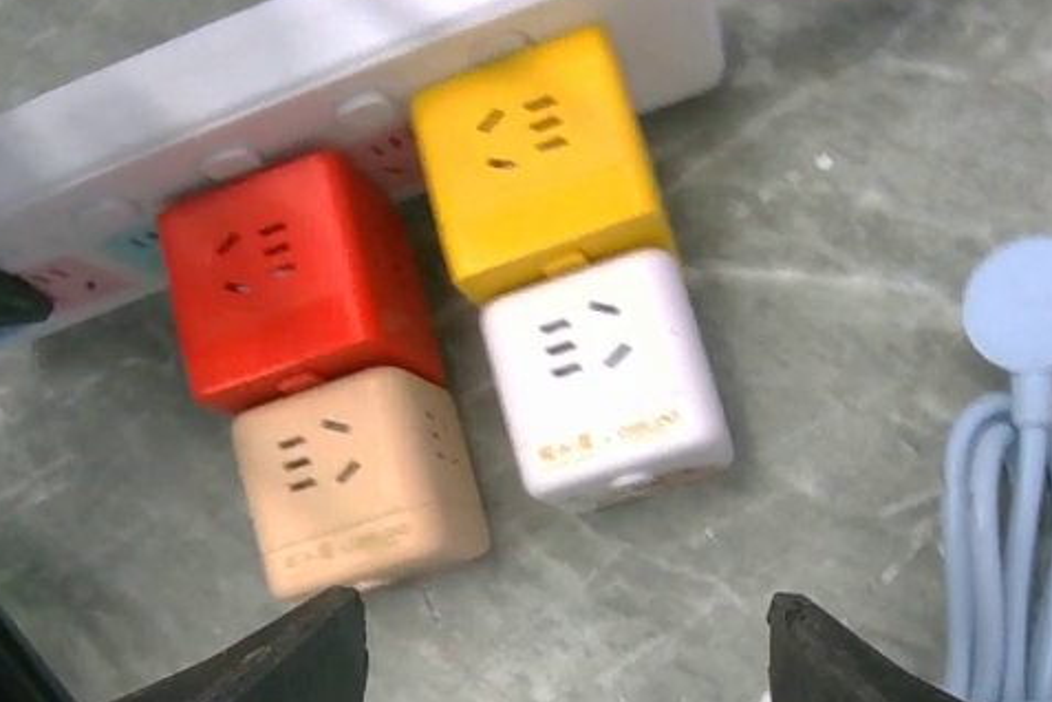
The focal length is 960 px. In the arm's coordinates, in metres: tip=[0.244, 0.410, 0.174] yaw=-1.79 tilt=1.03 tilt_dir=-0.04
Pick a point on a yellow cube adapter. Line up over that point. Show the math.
Yellow cube adapter: at (526, 126)
Going straight down, the gripper lands at: (727, 618)
Offset right in the picture ≈ -0.041 m
Offset up in the picture ≈ 0.132 m
Picture right, in the arm's axes = (cos(yaw), sin(yaw)) = (cos(-1.79), sin(-1.79)) = (-0.217, -0.976)
Picture up, in the arm's axes = (-sin(yaw), cos(yaw)) = (0.976, -0.217)
Move = offset right · picture right + offset up · picture up = -0.041 · (-0.217, -0.976) + 0.132 · (0.976, -0.217) = (0.138, 0.011) m
New position = tip + move = (0.244, 0.410) + (0.138, 0.011) = (0.382, 0.421) m
Length of the move = √(0.138² + 0.011²) = 0.138 m
Lined up to begin with (within 0.02 m)? 0.138 ≥ 0.02, so no
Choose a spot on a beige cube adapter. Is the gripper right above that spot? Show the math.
Beige cube adapter: at (351, 451)
Going straight down, the gripper lands at: (727, 618)
Offset right in the picture ≈ -0.098 m
Offset up in the picture ≈ 0.047 m
Picture right, in the arm's axes = (cos(yaw), sin(yaw)) = (cos(-1.79), sin(-1.79)) = (-0.217, -0.976)
Picture up, in the arm's axes = (-sin(yaw), cos(yaw)) = (0.976, -0.217)
Move = offset right · picture right + offset up · picture up = -0.098 · (-0.217, -0.976) + 0.047 · (0.976, -0.217) = (0.067, 0.085) m
New position = tip + move = (0.244, 0.410) + (0.067, 0.085) = (0.311, 0.495) m
Length of the move = √(0.067² + 0.085²) = 0.108 m
Lined up (within 0.02 m)? 0.108 ≥ 0.02, so no
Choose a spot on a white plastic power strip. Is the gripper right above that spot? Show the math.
White plastic power strip: at (40, 188)
Going straight down, the gripper lands at: (727, 618)
Offset right in the picture ≈ -0.176 m
Offset up in the picture ≈ 0.120 m
Picture right, in the arm's axes = (cos(yaw), sin(yaw)) = (cos(-1.79), sin(-1.79)) = (-0.217, -0.976)
Picture up, in the arm's axes = (-sin(yaw), cos(yaw)) = (0.976, -0.217)
Move = offset right · picture right + offset up · picture up = -0.176 · (-0.217, -0.976) + 0.120 · (0.976, -0.217) = (0.155, 0.146) m
New position = tip + move = (0.244, 0.410) + (0.155, 0.146) = (0.399, 0.556) m
Length of the move = √(0.155² + 0.146²) = 0.213 m
Lined up (within 0.02 m)? 0.213 ≥ 0.02, so no
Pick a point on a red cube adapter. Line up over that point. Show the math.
Red cube adapter: at (298, 292)
Going straight down, the gripper lands at: (727, 618)
Offset right in the picture ≈ -0.110 m
Offset up in the picture ≈ 0.092 m
Picture right, in the arm's axes = (cos(yaw), sin(yaw)) = (cos(-1.79), sin(-1.79)) = (-0.217, -0.976)
Picture up, in the arm's axes = (-sin(yaw), cos(yaw)) = (0.976, -0.217)
Move = offset right · picture right + offset up · picture up = -0.110 · (-0.217, -0.976) + 0.092 · (0.976, -0.217) = (0.114, 0.087) m
New position = tip + move = (0.244, 0.410) + (0.114, 0.087) = (0.358, 0.497) m
Length of the move = √(0.114² + 0.087²) = 0.143 m
Lined up to begin with (within 0.02 m)? 0.143 ≥ 0.02, so no
